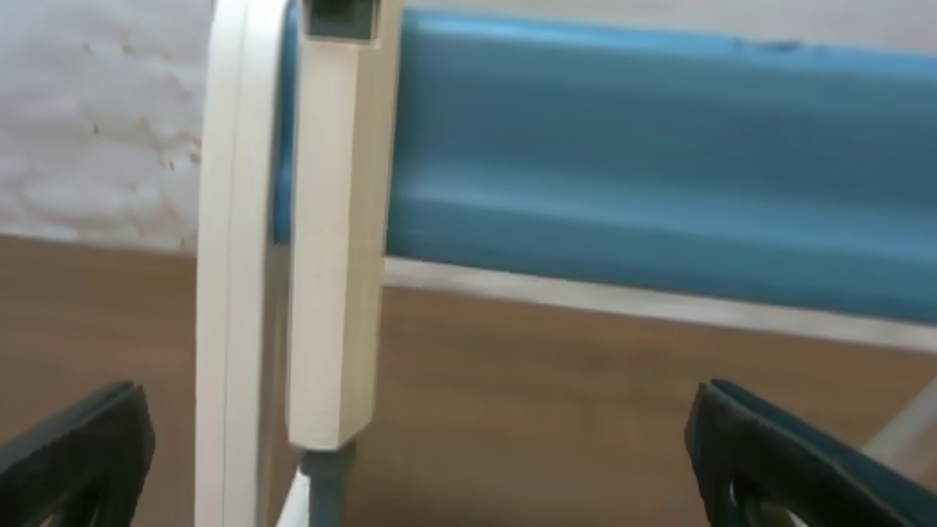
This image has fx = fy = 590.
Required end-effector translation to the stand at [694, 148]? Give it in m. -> right by 0.074 m, then up by 0.011 m, then forward by 0.079 m
